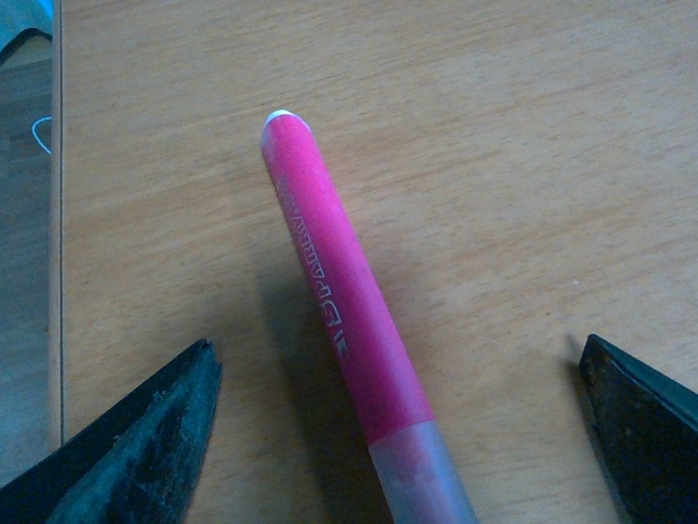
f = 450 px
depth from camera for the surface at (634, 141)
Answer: 5.6 in.
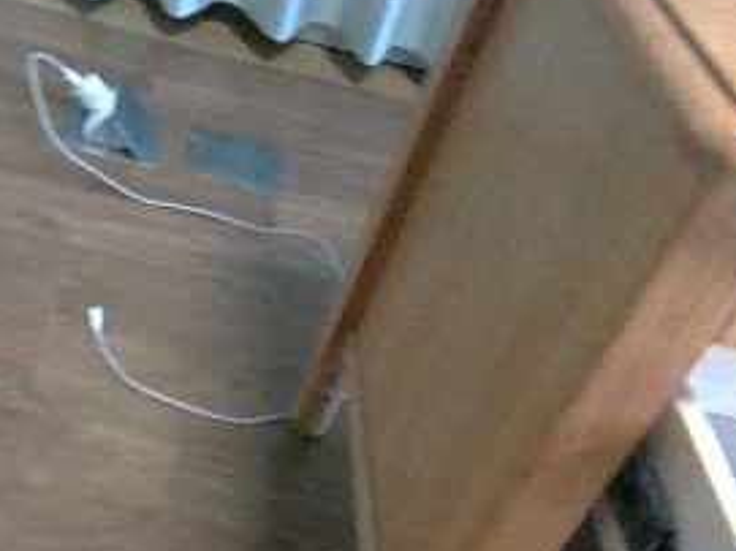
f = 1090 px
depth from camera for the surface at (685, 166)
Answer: 15.5 in.
